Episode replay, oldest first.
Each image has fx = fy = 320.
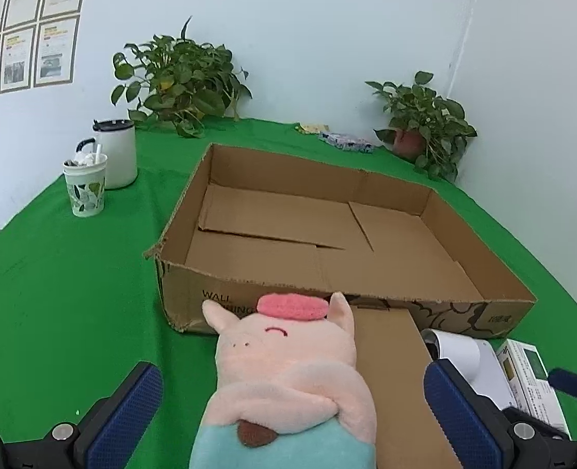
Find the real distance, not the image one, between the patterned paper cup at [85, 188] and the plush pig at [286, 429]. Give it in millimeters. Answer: 387
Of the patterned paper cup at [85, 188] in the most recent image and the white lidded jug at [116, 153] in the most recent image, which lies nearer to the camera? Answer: patterned paper cup
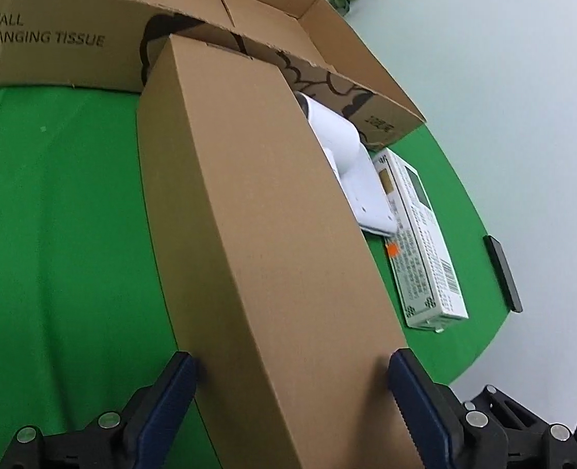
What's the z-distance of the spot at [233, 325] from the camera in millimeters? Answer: 99
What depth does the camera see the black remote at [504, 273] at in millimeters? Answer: 471
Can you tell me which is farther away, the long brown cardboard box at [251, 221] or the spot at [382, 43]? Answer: spot at [382, 43]
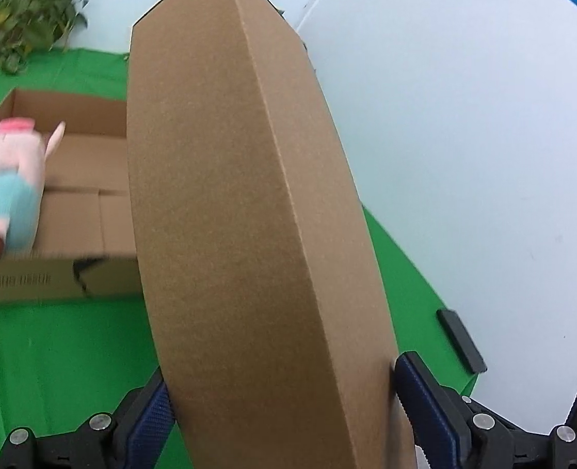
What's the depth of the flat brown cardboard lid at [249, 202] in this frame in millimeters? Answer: 83
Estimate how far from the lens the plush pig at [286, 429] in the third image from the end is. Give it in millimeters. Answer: 109
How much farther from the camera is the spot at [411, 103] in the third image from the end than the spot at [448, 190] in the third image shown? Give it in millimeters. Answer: 400
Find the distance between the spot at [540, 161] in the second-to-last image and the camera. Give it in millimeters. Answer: 544
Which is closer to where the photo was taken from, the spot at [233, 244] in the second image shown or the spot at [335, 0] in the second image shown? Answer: spot at [233, 244] in the second image shown
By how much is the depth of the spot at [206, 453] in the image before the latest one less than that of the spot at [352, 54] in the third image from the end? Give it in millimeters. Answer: 1039
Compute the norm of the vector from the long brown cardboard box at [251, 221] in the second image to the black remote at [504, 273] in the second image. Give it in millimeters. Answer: 539
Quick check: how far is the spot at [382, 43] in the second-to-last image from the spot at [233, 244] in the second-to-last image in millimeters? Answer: 1012
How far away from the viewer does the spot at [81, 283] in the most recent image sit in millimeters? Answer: 207
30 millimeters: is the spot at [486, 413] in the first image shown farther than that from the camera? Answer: yes
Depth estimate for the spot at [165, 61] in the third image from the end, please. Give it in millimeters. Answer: 898
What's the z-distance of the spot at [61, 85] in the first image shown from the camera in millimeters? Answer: 994
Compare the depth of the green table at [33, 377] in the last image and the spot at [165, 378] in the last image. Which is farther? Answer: green table at [33, 377] in the last image
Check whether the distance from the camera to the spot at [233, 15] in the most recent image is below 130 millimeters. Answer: yes
